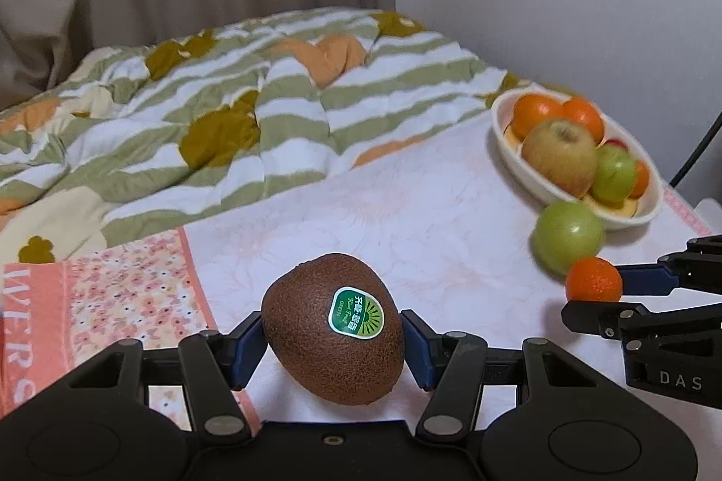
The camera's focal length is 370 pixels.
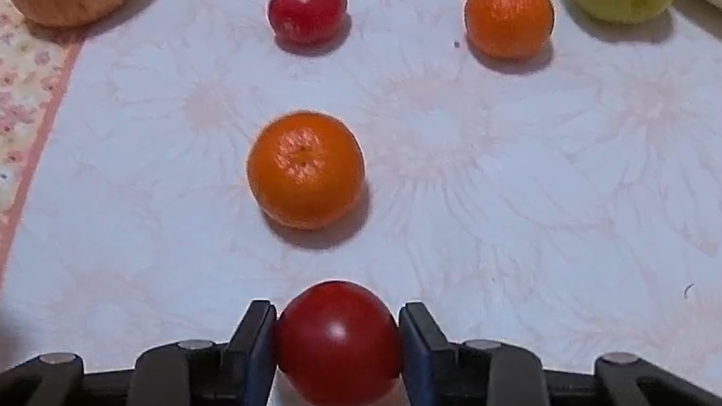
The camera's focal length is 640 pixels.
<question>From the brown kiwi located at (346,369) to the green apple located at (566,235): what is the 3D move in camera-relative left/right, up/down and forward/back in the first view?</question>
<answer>right 15.3 centimeters, up 4.7 centimeters, forward 9.3 centimeters</answer>
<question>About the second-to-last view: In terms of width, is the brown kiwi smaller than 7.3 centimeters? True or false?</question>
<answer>true</answer>
